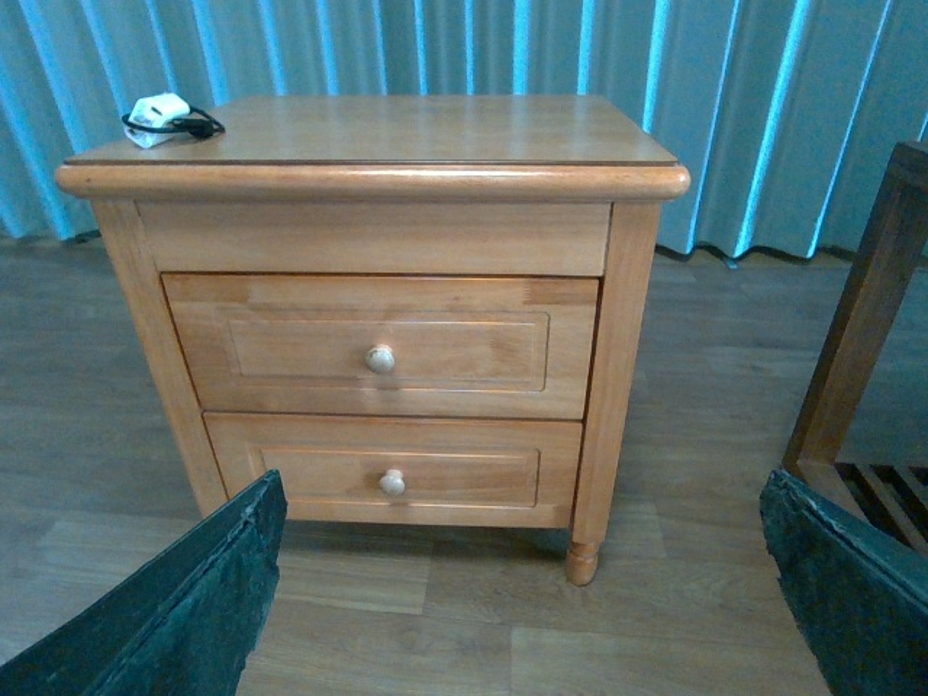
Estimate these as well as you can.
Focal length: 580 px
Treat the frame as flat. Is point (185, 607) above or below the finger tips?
below
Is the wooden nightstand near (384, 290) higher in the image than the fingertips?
yep
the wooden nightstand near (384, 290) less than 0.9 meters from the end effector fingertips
yep
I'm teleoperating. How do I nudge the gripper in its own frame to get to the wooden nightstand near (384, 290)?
0.076 meters to the left, then 0.125 meters down, then 0.367 meters forward
